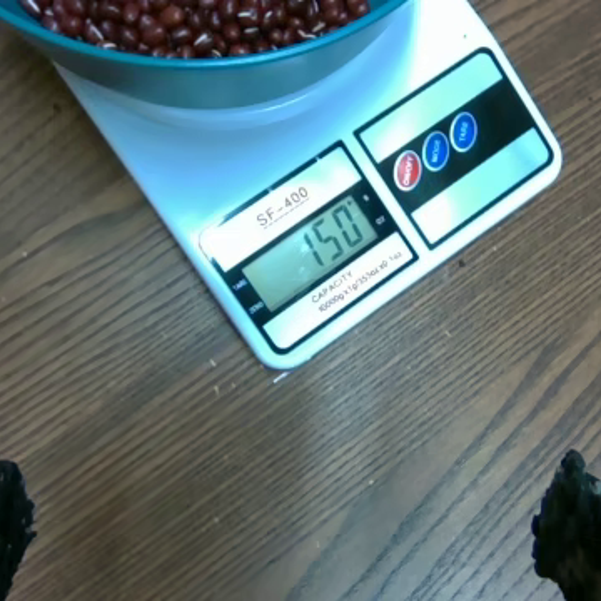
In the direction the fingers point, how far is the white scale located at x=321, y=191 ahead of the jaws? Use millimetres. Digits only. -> 136
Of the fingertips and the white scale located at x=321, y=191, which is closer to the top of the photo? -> the white scale located at x=321, y=191
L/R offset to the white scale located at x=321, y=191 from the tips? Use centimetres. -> 1.0 right
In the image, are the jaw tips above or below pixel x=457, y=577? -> above
